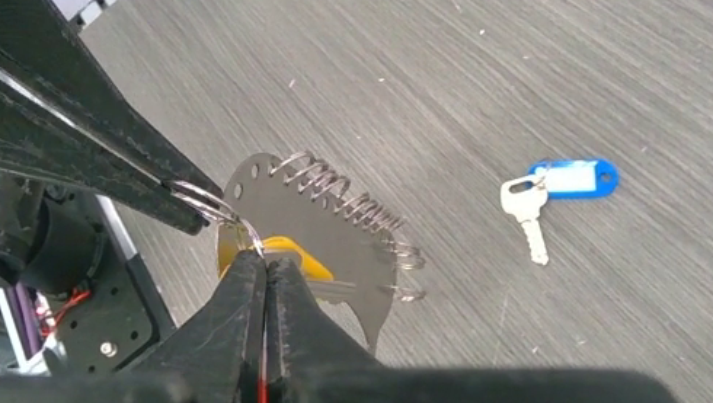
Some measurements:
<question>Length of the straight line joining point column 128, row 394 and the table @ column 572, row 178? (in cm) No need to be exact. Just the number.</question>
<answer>37</answer>
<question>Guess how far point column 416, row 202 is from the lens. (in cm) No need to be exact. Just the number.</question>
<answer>40</answer>
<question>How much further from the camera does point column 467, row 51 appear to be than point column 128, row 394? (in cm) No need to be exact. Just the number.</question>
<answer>40</answer>
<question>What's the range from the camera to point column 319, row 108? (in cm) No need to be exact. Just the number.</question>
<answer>45</answer>
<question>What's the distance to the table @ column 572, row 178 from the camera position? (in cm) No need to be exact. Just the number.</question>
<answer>37</answer>
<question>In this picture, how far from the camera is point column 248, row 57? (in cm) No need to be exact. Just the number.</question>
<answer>49</answer>
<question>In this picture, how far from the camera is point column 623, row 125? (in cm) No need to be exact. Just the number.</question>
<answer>38</answer>
